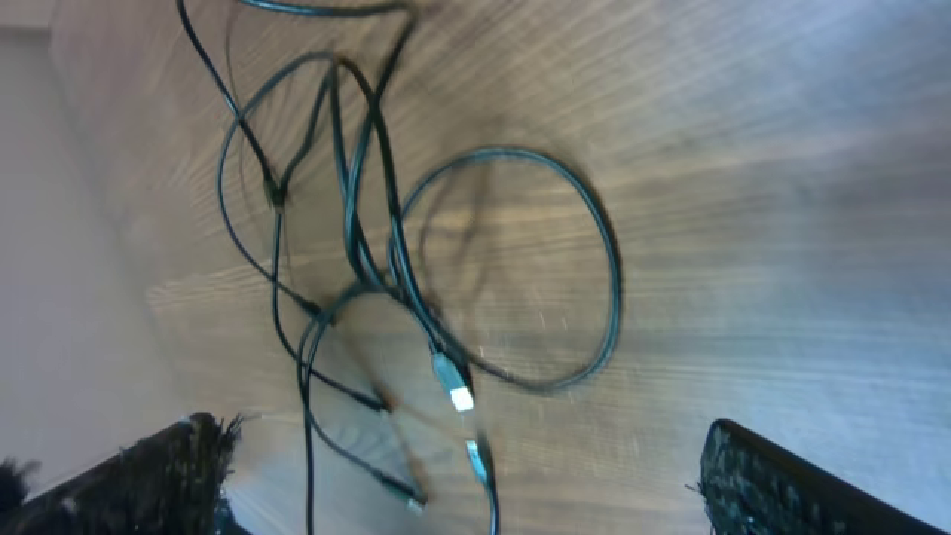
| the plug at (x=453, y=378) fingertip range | 21.1 cm |
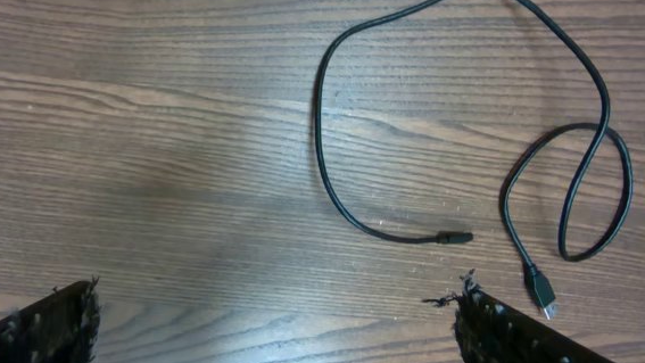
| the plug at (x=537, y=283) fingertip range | 30.2 cm |
